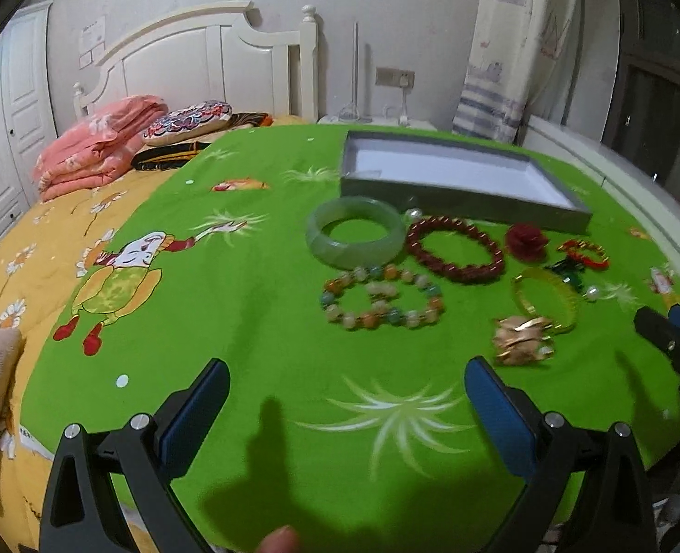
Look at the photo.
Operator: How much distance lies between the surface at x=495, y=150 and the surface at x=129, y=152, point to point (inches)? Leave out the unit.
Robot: 50.3
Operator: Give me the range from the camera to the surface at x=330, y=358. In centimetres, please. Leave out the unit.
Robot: 15.2
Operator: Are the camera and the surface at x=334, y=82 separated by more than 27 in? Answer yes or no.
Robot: Yes.
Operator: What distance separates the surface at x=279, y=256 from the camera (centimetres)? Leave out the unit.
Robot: 21.4
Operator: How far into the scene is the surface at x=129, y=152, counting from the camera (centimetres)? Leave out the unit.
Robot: 87.1
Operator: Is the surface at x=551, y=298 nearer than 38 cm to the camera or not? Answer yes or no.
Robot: Yes.
